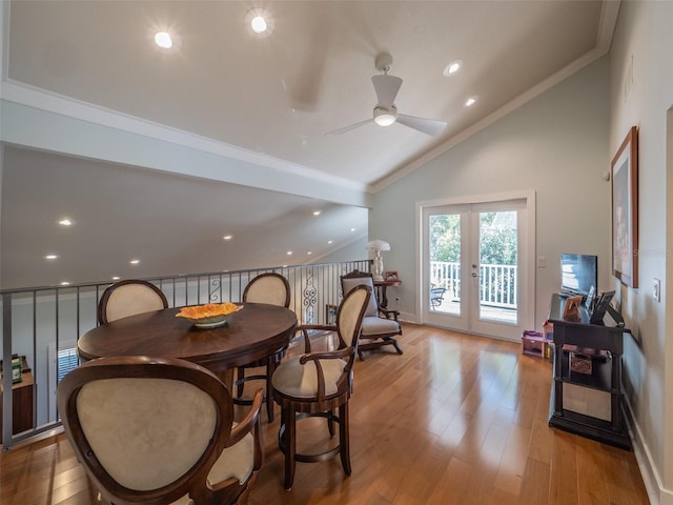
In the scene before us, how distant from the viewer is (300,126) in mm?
3146

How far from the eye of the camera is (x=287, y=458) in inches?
64.1

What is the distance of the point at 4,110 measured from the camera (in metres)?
1.88

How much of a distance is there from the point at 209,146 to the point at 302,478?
9.43ft

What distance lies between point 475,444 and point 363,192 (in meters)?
3.96

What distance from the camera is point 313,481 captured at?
171cm

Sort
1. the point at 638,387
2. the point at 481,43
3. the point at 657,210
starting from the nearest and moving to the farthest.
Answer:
the point at 657,210 → the point at 638,387 → the point at 481,43

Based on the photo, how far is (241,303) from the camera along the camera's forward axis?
2.45 m

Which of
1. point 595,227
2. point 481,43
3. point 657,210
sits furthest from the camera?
point 595,227

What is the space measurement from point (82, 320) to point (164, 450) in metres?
5.73

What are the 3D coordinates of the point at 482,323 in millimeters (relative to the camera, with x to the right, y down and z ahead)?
(2127, 1036, 4316)

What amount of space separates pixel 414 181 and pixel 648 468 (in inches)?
158

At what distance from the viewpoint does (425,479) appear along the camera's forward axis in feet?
5.64

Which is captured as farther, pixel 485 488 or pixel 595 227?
pixel 595 227

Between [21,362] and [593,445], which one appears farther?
[21,362]

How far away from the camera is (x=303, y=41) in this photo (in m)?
2.28

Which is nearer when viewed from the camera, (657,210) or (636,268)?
(657,210)

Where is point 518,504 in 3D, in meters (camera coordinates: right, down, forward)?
(0.96, 1.32, 1.55)

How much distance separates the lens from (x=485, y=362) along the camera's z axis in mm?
3367

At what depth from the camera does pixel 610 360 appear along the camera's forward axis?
2510mm

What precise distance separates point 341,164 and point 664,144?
125 inches

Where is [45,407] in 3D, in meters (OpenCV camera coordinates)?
(-4.74, 2.53, 4.82)

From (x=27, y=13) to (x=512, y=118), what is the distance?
474cm
